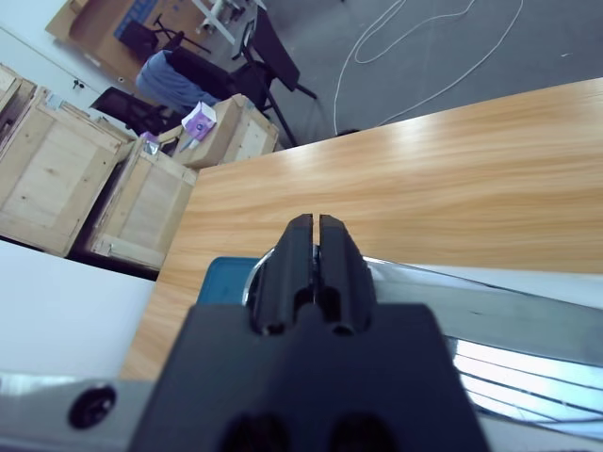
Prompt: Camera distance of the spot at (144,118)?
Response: 80.2 inches

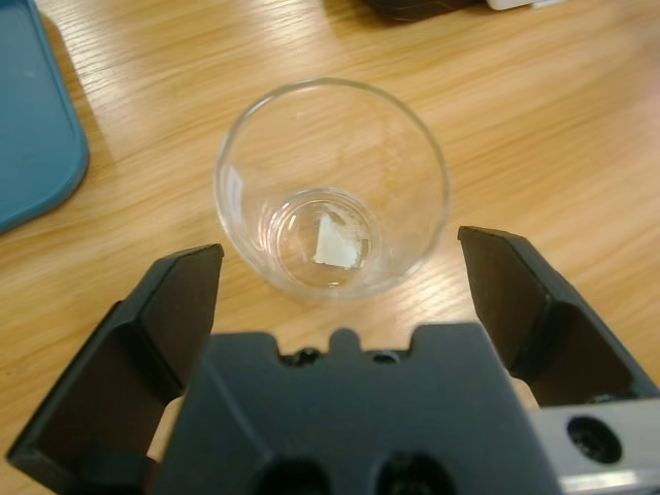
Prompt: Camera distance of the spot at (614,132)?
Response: 8.2 inches

